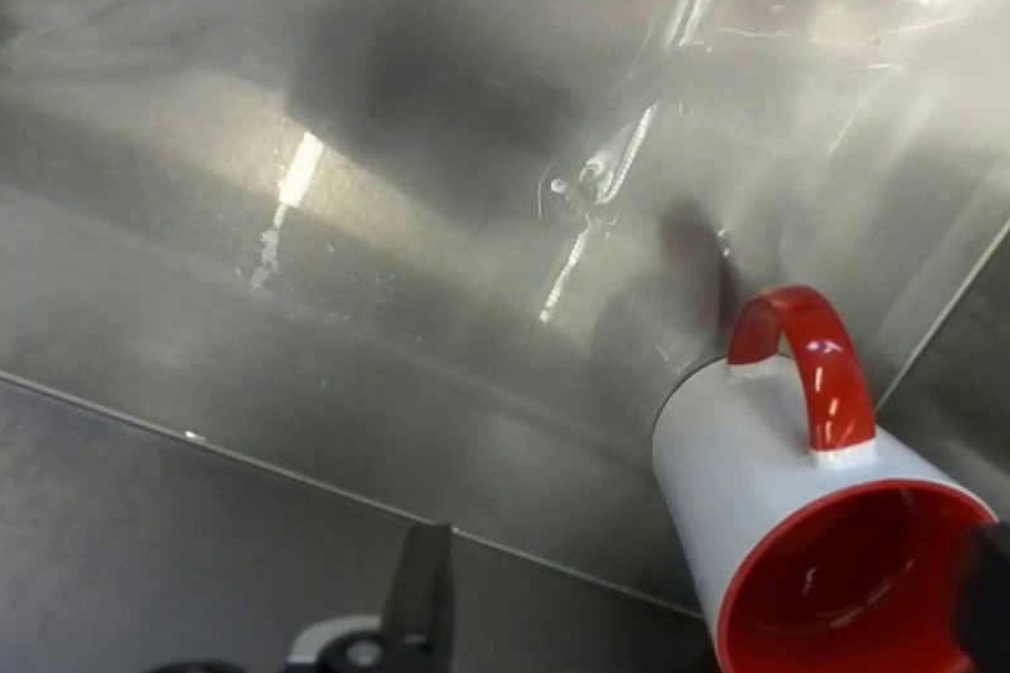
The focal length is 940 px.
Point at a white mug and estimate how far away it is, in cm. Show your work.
Pixel: (777, 455)
Edge pixels: (701, 607), (906, 446)
Apparent span = √((906 - 701)² + (607 - 446)²) = 261 px
Real span ≈ 7.7 cm
Distance = focal length · real span / apparent span = 940 · 7.7 / 261 = 27.7 cm
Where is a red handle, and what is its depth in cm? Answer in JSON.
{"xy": [788, 312], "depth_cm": 27.8}
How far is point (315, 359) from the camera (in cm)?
33.1
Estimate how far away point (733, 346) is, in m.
0.34
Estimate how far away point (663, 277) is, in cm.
33.7
